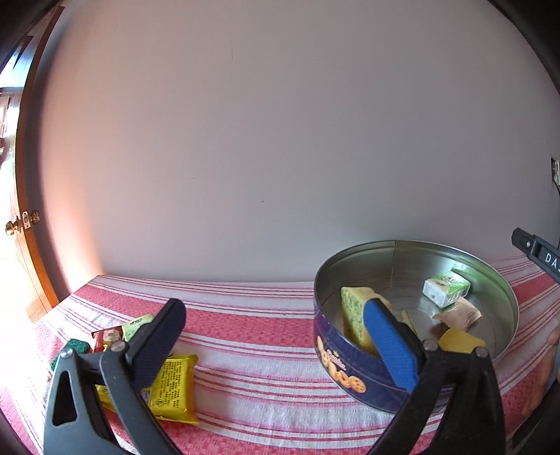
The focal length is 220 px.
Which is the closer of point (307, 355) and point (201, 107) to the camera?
point (307, 355)

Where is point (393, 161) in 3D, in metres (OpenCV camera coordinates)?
(0.182, -0.118, 0.275)

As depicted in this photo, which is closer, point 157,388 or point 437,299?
point 157,388

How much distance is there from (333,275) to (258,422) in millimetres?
205

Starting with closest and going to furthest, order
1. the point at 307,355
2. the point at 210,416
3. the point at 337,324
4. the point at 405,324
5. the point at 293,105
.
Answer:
the point at 405,324 < the point at 210,416 < the point at 307,355 < the point at 337,324 < the point at 293,105

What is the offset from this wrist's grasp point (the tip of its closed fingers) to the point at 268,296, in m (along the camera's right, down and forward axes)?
(-0.008, 0.053, 0.188)

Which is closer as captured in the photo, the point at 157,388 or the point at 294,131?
the point at 157,388

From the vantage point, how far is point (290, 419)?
0.131 meters

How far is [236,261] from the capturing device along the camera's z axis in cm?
36.7

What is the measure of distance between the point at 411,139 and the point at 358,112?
0.095 m

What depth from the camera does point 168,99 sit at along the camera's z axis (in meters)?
0.285

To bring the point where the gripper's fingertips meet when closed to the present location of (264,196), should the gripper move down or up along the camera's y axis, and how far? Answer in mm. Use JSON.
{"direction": "up", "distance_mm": 101}

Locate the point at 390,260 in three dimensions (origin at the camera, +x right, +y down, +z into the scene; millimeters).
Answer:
(191, 34, 315)

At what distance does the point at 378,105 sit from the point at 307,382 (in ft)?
1.207

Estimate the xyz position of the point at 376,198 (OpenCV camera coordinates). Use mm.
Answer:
(158, -63, 299)

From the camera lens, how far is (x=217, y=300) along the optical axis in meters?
0.317

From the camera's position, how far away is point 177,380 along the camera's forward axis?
15.1cm

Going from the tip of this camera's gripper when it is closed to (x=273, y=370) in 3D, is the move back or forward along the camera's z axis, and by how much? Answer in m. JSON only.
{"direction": "forward", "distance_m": 0.057}

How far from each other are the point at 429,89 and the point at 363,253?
308 millimetres

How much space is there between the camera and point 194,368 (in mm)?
188

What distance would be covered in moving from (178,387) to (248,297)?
18.9 centimetres

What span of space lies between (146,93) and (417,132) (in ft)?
1.585

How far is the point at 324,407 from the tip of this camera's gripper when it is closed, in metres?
0.119

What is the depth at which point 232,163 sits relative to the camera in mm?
312

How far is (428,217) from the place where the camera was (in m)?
0.294

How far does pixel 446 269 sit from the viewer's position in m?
0.258

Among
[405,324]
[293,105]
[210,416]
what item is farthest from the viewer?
[293,105]
